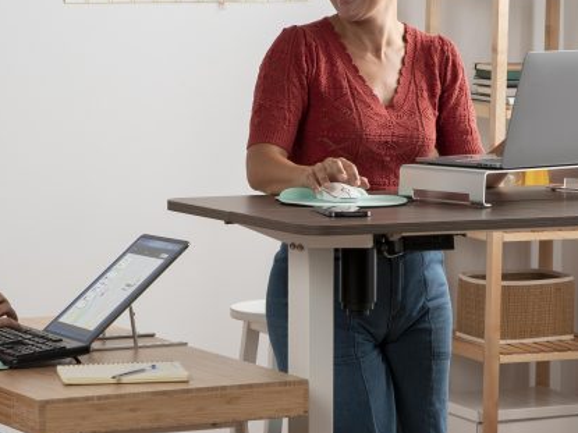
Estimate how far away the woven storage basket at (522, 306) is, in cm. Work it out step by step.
Edge pixels: (455, 305), (575, 305)
Actual span ≈ 31.9 cm
Span in the image = 575 − 455 = 120 px
Focal length ≈ 1810 px
Distance = focal length × actual span / span in the image = 1810 × 31.9 / 120 = 481.2 cm
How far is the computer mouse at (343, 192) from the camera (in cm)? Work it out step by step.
Edge pixels: (316, 191), (367, 191)
Actual span ≈ 8.2 cm
Span in the image = 367 − 316 = 51 px
Distance = focal length × actual span / span in the image = 1810 × 8.2 / 51 = 291.0 cm
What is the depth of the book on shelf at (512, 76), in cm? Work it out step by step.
Edge pixels: (472, 74), (520, 75)
Actual span ≈ 12.7 cm
Span in the image = √((520 − 472)² + (75 − 74)²) = 48 px
Distance = focal length × actual span / span in the image = 1810 × 12.7 / 48 = 478.9 cm
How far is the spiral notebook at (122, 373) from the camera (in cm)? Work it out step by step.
Edge pixels: (57, 375), (188, 371)
Actual span ≈ 19.6 cm
Span in the image = √((188 − 57)² + (375 − 371)²) = 131 px
Distance = focal length × actual span / span in the image = 1810 × 19.6 / 131 = 270.8 cm
